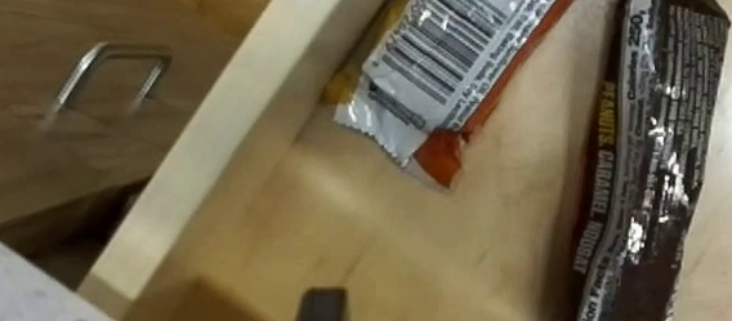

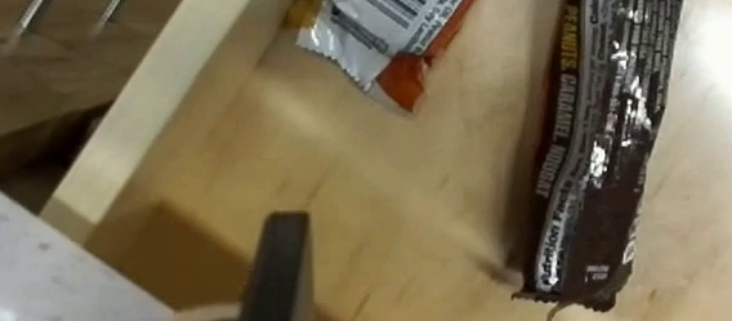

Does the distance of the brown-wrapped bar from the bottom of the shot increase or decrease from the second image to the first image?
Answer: Decrease.
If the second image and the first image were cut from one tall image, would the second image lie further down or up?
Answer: Down.
